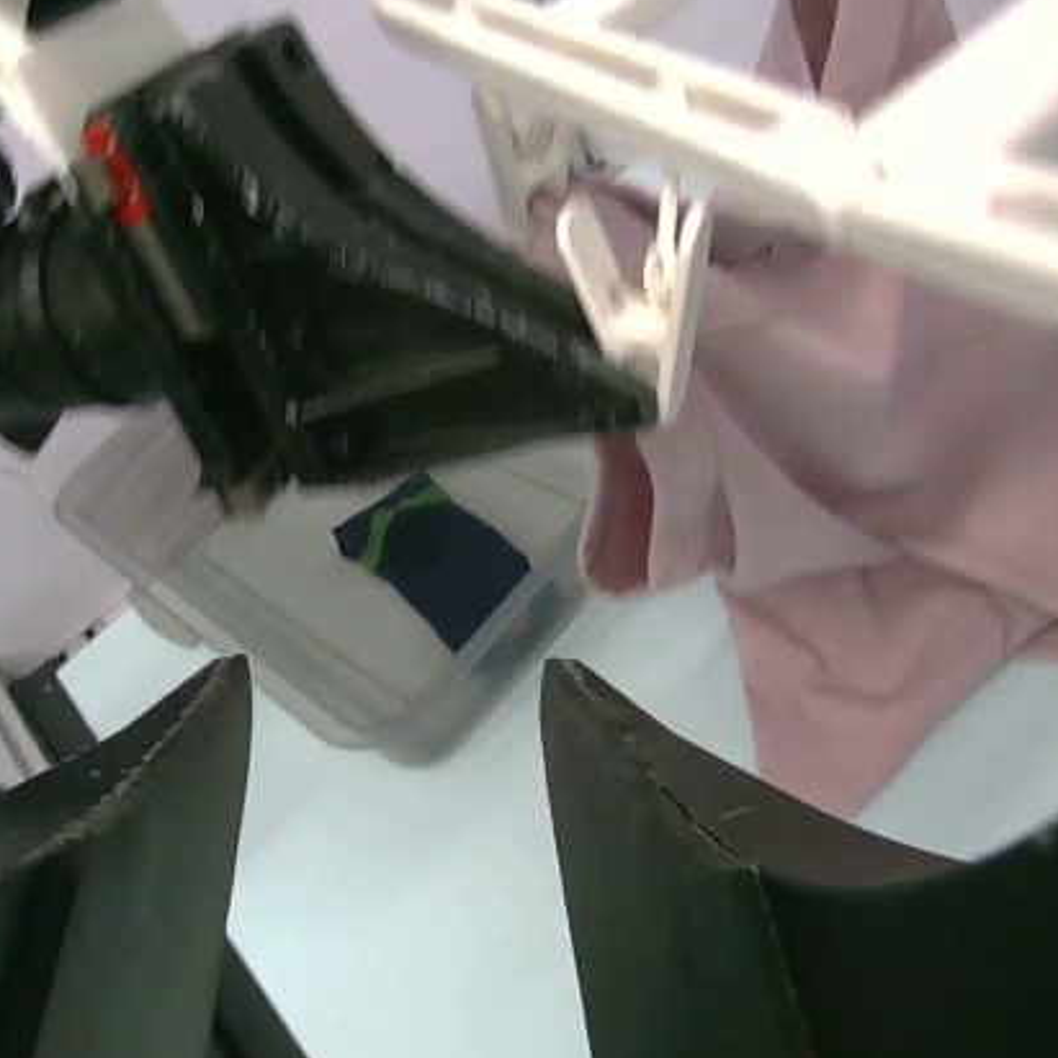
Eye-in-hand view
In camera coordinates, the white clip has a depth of 9 inches.
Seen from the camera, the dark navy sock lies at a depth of 25 inches.
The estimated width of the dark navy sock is 3 inches.
